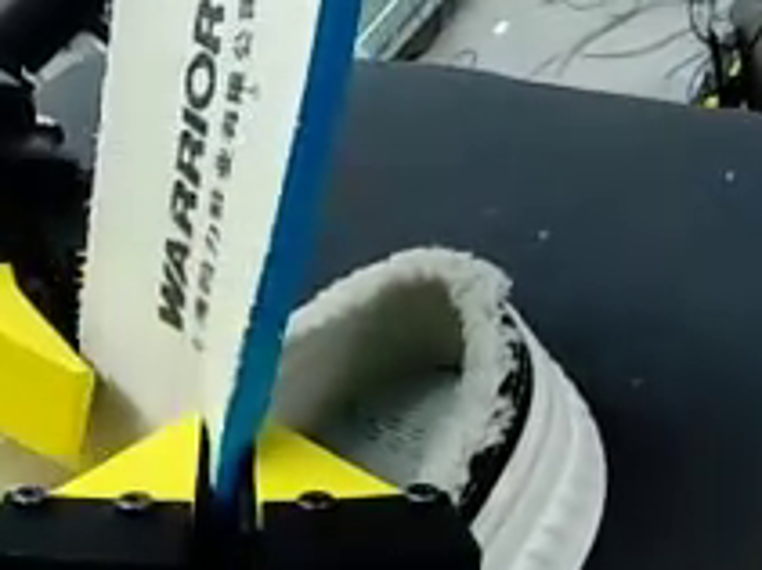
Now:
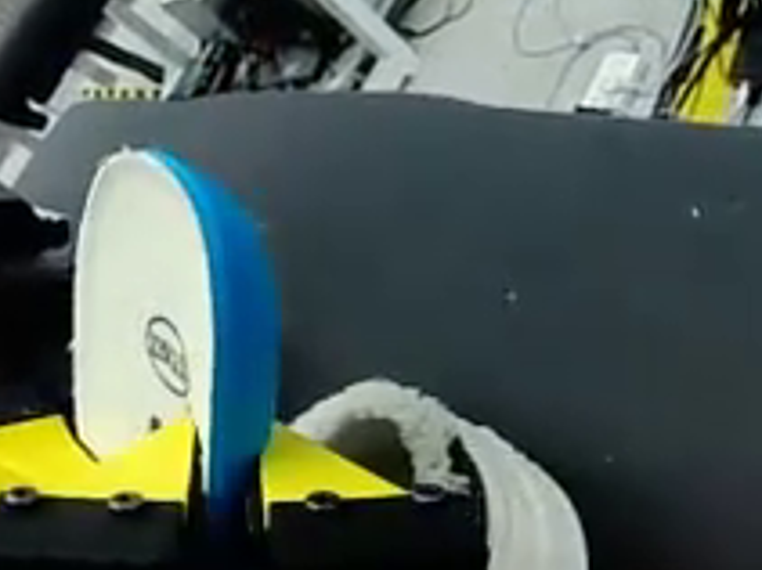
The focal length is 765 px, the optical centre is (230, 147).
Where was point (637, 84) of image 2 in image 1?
hidden
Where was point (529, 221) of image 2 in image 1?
[561, 176]
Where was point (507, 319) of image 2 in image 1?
[532, 257]
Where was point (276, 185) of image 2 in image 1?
hidden
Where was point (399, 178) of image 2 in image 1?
[429, 134]
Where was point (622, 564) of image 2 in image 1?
[642, 485]
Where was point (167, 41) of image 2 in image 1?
hidden
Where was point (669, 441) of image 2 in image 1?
[694, 371]
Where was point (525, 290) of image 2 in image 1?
[553, 233]
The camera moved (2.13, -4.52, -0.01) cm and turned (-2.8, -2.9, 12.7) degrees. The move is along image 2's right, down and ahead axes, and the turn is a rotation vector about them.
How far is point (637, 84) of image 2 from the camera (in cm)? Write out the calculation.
Same point in image 1: hidden, so can't triangulate
Depth by eye ≈ 112.7 cm
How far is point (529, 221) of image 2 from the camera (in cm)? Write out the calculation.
Same point in image 1: (561, 176)
Lens distortion: too large to triangulate
Depth by eye ≈ 20.4 cm
